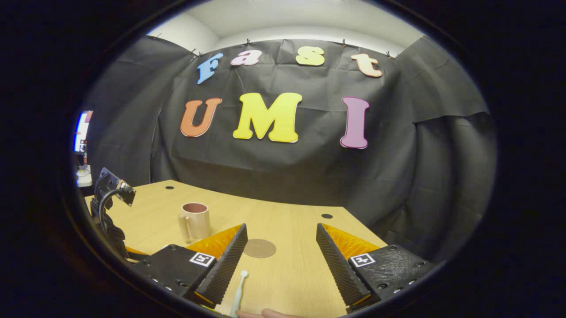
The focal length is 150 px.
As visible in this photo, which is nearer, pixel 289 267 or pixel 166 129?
pixel 289 267

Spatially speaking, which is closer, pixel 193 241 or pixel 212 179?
pixel 193 241

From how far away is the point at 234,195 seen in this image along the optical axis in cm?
75.1

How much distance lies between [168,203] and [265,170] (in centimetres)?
52.5

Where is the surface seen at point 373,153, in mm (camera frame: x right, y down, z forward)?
(464, -54, 646)

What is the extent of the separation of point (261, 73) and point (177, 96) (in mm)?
709

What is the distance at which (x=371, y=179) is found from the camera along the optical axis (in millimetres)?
660

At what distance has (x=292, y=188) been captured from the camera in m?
0.737

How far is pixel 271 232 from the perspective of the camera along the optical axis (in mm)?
427

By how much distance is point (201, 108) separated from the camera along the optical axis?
0.785m

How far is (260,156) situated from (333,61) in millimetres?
863

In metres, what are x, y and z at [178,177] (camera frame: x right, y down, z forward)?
(-0.757, 0.120, 0.803)

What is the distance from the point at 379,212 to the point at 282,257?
2.207 feet

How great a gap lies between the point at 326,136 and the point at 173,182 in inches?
40.54

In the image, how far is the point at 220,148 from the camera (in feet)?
2.487

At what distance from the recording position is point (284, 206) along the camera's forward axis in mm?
694

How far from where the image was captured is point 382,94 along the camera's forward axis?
603 mm

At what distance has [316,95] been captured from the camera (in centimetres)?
69.3

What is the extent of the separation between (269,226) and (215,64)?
131.8 cm

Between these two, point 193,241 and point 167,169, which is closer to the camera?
point 193,241

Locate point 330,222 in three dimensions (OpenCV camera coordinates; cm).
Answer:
(18.7, 28.2, 52.4)

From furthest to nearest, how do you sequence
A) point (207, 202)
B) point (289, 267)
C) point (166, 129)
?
point (166, 129) > point (207, 202) > point (289, 267)

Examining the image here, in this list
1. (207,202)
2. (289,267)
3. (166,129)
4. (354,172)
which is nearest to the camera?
(289,267)
